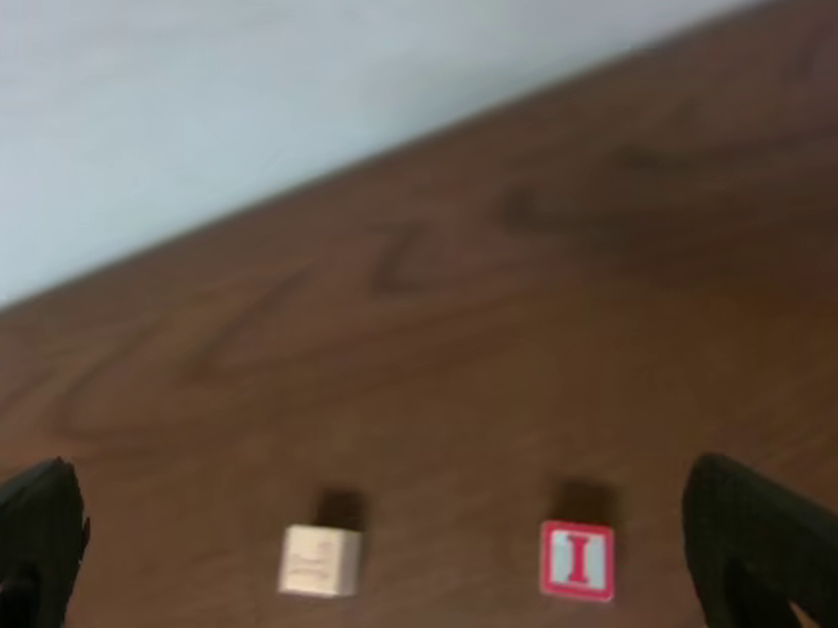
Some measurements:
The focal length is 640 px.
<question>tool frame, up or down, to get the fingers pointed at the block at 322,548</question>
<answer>down</answer>
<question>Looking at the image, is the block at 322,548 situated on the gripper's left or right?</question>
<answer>left</answer>
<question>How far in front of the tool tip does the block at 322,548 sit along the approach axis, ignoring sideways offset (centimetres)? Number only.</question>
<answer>15.9</answer>
